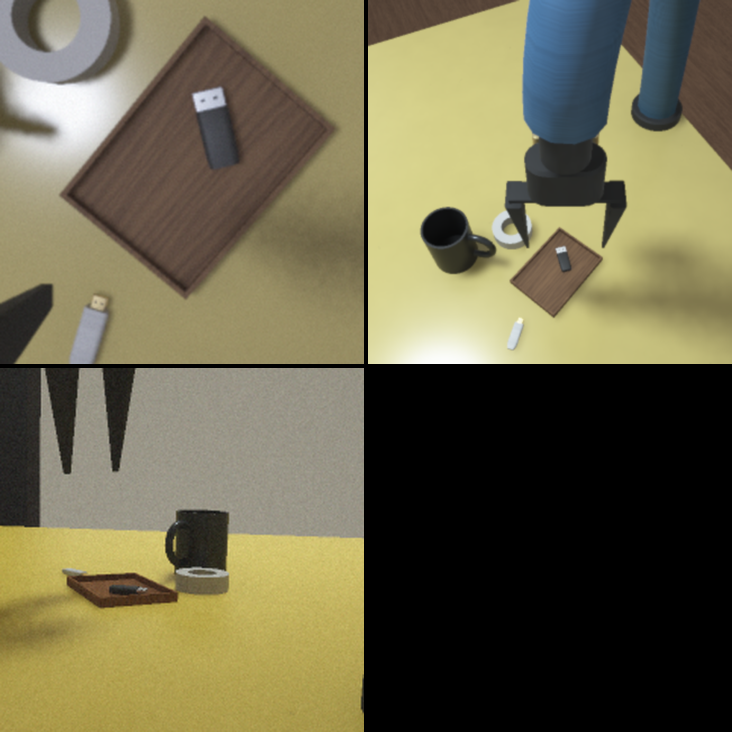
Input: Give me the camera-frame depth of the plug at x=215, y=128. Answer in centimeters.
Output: ~24.3 centimeters.
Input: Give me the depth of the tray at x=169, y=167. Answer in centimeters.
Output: ~25.6 centimeters.
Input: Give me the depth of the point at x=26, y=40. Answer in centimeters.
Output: ~24.9 centimeters.
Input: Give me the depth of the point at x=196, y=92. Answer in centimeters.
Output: ~25.0 centimeters.
